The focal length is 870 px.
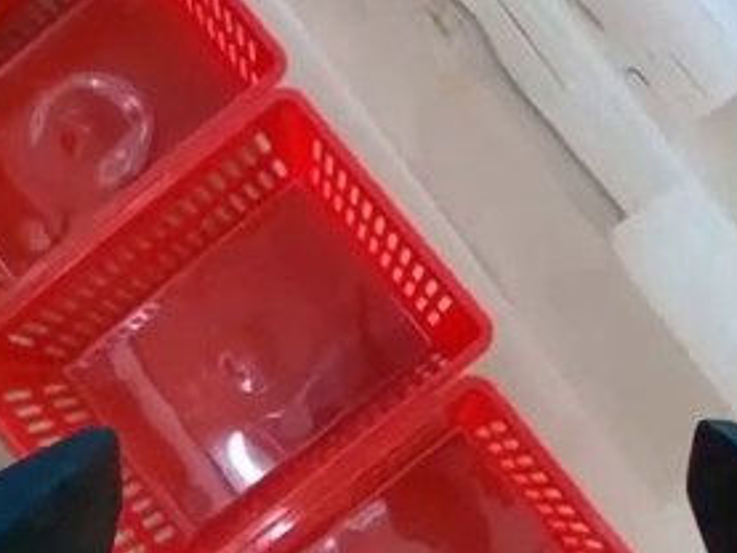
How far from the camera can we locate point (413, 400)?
27.9 centimetres

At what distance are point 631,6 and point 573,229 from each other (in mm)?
93

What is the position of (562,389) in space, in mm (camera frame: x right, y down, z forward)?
(74, 44, 333)

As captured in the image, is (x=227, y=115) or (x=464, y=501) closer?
(x=227, y=115)

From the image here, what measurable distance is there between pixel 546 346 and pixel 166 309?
150 millimetres

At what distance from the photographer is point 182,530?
329 millimetres

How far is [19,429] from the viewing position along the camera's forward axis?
0.291m

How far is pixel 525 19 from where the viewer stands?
1.163 feet

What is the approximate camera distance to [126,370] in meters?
0.342

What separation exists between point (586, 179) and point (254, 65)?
0.443 ft

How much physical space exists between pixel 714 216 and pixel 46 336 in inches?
10.12

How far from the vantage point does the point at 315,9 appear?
36.1cm

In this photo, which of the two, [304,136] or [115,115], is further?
[115,115]

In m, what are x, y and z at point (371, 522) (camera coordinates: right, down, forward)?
(0.001, 0.094, 0.328)

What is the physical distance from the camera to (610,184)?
0.343 metres

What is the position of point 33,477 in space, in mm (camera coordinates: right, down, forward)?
(-34, 21, 87)

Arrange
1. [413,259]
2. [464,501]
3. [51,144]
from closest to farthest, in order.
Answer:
[413,259]
[464,501]
[51,144]

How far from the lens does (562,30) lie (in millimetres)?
353

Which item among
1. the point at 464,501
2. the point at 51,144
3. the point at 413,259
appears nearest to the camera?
the point at 413,259

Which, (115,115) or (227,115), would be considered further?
(115,115)

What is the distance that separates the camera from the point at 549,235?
0.342 metres

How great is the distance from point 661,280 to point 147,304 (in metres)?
0.201
